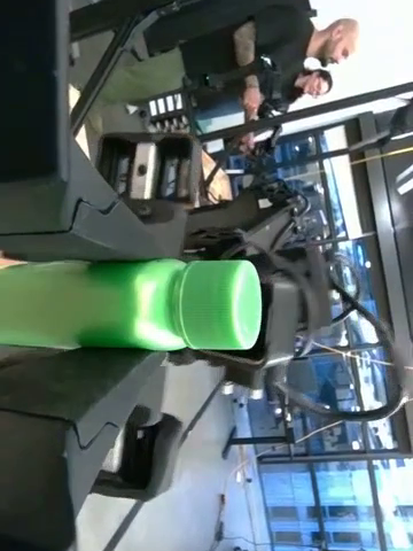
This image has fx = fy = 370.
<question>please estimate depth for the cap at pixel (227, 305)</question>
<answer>Around 0.3 feet</answer>
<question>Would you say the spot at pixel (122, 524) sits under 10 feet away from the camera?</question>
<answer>Yes</answer>
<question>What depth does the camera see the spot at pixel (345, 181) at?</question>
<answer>Around 14.7 feet</answer>
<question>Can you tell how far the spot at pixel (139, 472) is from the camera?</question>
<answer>Around 0.6 feet</answer>
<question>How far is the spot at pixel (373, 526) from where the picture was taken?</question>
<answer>Around 15.1 feet</answer>
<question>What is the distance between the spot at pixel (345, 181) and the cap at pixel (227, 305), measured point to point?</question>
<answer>Around 15.9 feet</answer>
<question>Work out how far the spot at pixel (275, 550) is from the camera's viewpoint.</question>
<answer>Around 15.7 feet</answer>
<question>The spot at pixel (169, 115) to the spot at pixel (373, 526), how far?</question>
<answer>Around 17.4 feet</answer>
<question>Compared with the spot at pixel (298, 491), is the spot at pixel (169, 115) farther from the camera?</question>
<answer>No</answer>
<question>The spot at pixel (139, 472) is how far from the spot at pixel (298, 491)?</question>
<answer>Around 17.8 feet</answer>
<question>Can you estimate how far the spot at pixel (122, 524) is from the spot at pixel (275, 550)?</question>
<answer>Around 11.7 feet</answer>
